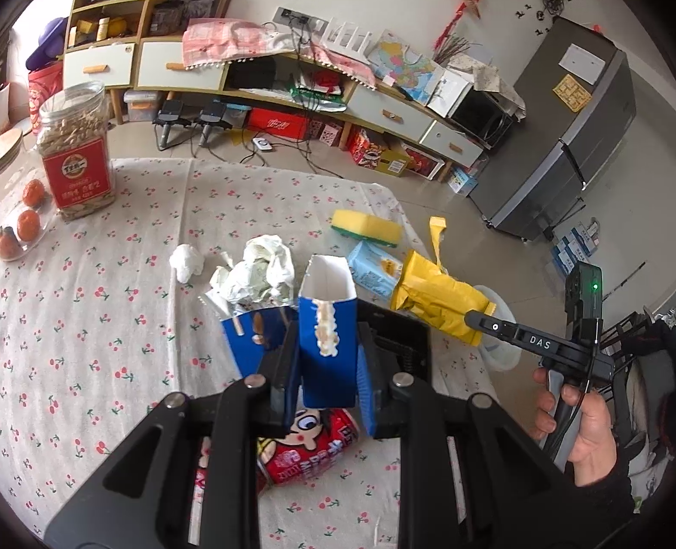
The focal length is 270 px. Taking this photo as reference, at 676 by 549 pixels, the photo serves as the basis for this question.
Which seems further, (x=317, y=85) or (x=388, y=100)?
(x=388, y=100)

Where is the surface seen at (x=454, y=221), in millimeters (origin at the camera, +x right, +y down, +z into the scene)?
(648, -291, 1348)

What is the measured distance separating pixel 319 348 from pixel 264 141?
1.108 m

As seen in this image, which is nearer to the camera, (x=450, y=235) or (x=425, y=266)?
(x=425, y=266)

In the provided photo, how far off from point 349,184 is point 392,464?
43.1 cm

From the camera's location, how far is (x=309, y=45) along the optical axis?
0.750 m

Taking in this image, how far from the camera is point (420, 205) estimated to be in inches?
49.15

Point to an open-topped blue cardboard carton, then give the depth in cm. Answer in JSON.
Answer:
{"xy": [326, 333], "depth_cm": 9.8}

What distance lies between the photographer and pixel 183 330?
0.208 meters

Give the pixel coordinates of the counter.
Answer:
(81,338)

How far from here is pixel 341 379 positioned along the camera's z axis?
10.1 cm

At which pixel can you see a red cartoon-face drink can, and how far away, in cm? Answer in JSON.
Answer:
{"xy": [304, 445], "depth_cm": 16.3}

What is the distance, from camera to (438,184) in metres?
1.554

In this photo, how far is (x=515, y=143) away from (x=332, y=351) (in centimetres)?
186.0

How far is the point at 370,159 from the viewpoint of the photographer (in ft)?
3.925

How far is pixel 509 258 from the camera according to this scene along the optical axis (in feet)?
4.804

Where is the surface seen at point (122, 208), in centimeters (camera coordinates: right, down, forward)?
(-26.2, -7.8, 23.6)

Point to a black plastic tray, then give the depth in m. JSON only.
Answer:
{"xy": [394, 338], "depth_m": 0.264}

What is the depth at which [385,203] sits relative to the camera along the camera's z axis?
48.2 cm

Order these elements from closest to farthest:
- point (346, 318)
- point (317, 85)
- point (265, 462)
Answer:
point (346, 318) → point (265, 462) → point (317, 85)

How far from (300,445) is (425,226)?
1.129 meters
